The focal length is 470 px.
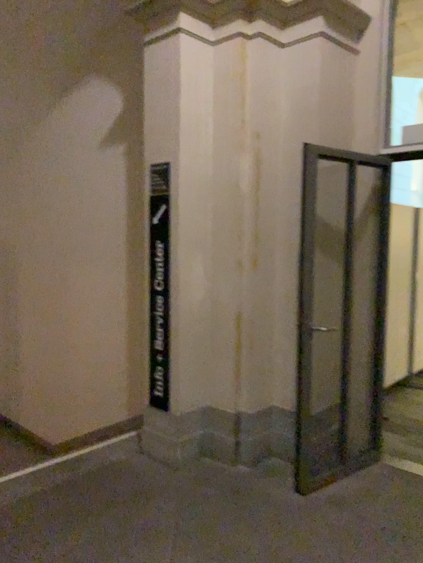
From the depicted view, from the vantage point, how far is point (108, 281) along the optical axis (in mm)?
4332

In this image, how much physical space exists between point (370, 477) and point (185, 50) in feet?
10.1

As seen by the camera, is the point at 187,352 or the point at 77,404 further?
the point at 77,404

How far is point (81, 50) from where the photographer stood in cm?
426

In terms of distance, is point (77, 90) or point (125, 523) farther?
point (77, 90)

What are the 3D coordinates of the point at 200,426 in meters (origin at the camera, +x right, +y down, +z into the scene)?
(-0.09, 1.06, 3.40)

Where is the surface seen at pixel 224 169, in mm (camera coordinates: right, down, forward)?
(84, -753, 3219)

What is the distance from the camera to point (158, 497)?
2869 millimetres

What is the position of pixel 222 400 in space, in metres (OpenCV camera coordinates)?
(0.07, 0.86, 3.36)

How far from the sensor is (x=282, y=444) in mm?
3393

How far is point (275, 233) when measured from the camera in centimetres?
324

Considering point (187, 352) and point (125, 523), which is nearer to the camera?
point (125, 523)

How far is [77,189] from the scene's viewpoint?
179 inches

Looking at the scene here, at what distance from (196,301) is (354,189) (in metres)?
1.37

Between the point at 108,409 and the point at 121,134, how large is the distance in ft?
8.23

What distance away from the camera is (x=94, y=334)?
4496 millimetres

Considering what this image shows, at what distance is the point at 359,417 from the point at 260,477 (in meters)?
0.88

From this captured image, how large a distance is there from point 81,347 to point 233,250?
2.16 metres

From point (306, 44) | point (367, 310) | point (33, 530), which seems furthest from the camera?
point (367, 310)

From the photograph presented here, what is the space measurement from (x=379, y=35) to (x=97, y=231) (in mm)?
2784

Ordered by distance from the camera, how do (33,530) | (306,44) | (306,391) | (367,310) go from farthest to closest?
(367,310)
(306,44)
(306,391)
(33,530)

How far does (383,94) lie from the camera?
3.30m

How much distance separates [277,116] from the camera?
10.4ft
